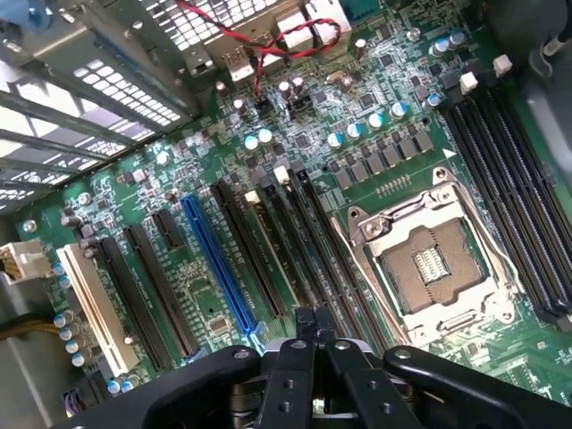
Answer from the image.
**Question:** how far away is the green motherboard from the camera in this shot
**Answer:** roughly 0.218 m

